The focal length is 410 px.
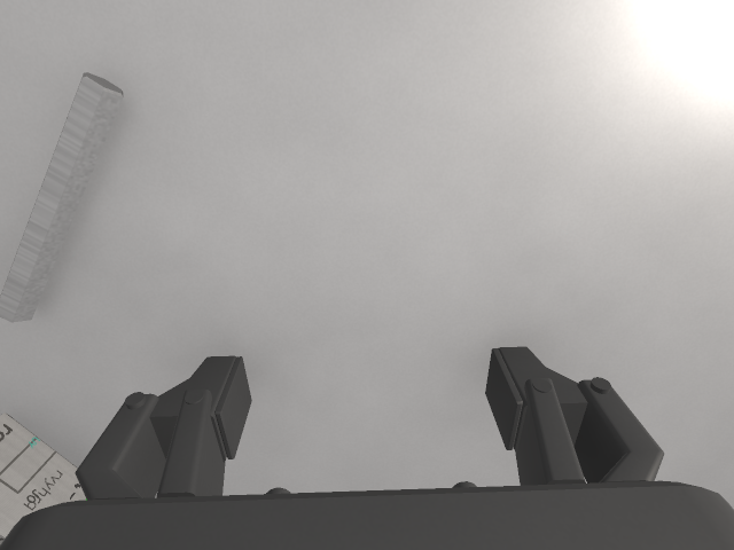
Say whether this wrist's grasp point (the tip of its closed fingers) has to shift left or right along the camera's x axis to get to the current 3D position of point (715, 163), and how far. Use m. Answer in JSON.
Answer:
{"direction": "right", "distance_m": 0.093}

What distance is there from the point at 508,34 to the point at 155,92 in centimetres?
8.8

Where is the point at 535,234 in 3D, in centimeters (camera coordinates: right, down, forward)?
(4.8, -1.2, 11.8)

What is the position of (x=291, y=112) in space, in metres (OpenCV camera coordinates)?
(-0.019, -0.042, 0.106)

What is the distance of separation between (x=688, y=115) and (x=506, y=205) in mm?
50

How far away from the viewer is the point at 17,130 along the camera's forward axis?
107 mm

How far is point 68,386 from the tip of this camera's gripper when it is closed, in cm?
9.8

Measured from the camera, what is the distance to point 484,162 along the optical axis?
110 millimetres

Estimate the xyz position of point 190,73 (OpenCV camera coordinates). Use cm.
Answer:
(-4.4, -5.0, 10.2)

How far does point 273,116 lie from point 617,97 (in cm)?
8.8

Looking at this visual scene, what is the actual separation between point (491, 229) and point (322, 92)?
59 mm

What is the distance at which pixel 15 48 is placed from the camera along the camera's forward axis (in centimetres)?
10.0

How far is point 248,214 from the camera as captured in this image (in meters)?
0.115

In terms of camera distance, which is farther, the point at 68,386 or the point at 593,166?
the point at 68,386

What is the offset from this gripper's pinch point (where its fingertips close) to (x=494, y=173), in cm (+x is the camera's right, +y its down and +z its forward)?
(3.4, -5.8, -1.7)

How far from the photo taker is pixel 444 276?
0.122 meters

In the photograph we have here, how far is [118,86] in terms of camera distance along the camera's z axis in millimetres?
103

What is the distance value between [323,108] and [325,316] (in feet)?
0.195

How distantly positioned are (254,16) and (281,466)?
139 millimetres

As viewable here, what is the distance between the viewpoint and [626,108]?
106 millimetres

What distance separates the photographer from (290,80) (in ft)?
0.338

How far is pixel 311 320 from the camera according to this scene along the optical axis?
127 millimetres

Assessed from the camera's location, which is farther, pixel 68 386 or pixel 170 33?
pixel 68 386
